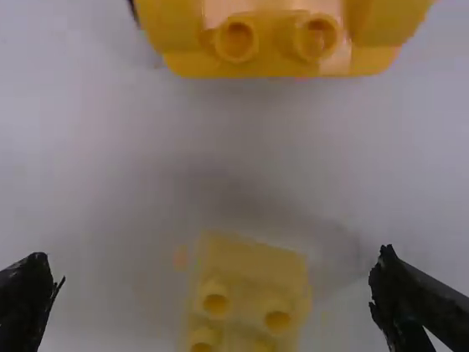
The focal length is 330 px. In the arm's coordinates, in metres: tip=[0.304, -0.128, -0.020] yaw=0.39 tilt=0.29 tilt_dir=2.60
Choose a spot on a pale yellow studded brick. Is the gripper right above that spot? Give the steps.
Pale yellow studded brick: pixel (251, 297)
Going straight down, the gripper lands at: (209, 272)
Error right in the image ≈ 0.013 m
Error up in the image ≈ -0.003 m
Image right, in the arm's axes = (cos(yaw), sin(yaw)) = (cos(0.39), sin(0.39)) = (0.925, 0.380)
Image up, in the arm's axes = (-sin(yaw), cos(yaw)) = (-0.380, 0.925)
Move = error right × image right + error up × image up = 0.013 × (0.925, 0.380) + (-0.003) × (-0.380, 0.925) = (0.013, 0.002) m
Goal = tip + move = (0.304, -0.128) + (0.013, 0.002) = (0.317, -0.126) m
Distance to move = √(0.013² + 0.002²) = 0.013 m
Lined up (within 0.02 m)? 0.013 < 0.02, so yes
